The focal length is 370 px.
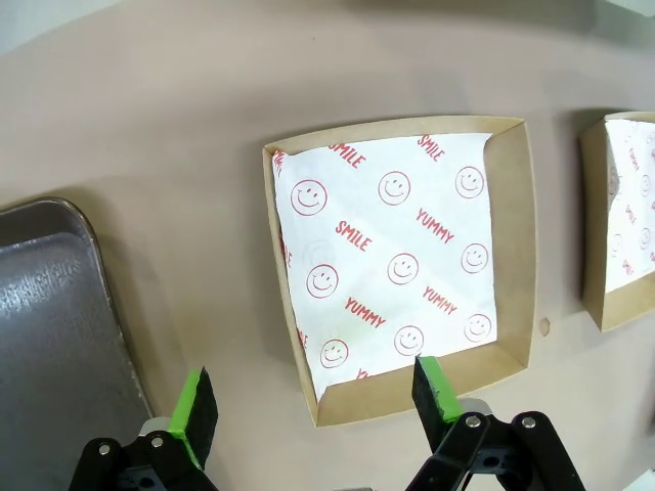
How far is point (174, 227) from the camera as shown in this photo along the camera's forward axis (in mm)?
184

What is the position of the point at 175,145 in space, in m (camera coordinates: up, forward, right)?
(0.055, 0.176, -0.075)

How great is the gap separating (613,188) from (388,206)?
0.147 meters

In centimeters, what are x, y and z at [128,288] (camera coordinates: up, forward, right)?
(-2.0, 18.7, -10.7)

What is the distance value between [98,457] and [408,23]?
0.776 ft

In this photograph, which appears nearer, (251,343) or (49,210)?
(49,210)

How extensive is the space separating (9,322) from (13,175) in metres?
0.093

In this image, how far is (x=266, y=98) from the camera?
0.178 m

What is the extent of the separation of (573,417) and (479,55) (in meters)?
0.308

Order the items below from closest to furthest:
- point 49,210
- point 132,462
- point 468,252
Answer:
point 132,462, point 49,210, point 468,252

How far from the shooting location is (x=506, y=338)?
0.207 meters

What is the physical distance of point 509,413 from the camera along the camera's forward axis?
24.1 centimetres

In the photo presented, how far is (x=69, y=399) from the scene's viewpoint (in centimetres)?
18.9

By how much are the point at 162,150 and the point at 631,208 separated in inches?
12.97

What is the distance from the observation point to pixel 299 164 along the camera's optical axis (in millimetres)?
173

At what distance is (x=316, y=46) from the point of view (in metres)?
0.175

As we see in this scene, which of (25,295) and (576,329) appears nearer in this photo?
(25,295)

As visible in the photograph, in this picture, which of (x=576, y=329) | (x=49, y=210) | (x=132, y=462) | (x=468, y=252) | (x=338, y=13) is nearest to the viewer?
(x=132, y=462)

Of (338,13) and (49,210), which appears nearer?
(49,210)

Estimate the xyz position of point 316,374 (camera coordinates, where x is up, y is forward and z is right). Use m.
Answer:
(-0.069, 0.202, -0.002)

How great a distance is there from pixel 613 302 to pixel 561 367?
67mm

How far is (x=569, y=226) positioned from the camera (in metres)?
0.216

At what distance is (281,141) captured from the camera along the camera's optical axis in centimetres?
16.3
